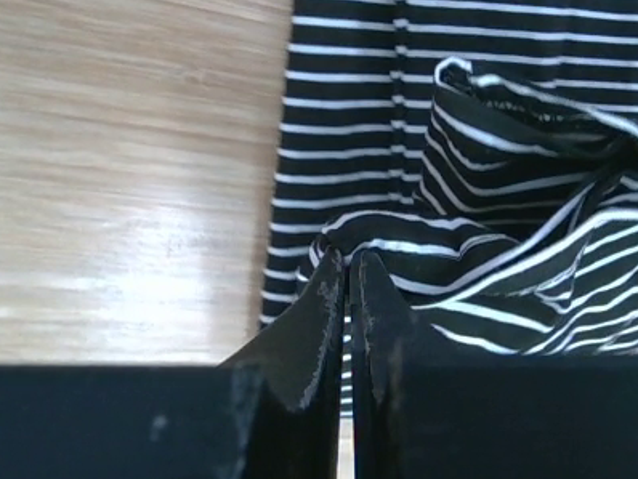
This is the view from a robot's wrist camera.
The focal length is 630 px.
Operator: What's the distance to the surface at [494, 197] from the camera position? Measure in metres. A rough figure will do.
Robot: ~0.19 m
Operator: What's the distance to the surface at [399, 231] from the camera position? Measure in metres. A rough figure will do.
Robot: ~0.16 m
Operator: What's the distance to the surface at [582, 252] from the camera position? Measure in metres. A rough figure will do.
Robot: ~0.17 m
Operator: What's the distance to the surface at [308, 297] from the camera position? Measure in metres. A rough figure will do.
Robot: ~0.11 m
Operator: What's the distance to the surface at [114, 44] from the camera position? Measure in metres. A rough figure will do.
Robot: ~0.21 m
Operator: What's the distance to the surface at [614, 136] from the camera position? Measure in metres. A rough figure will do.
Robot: ~0.17 m
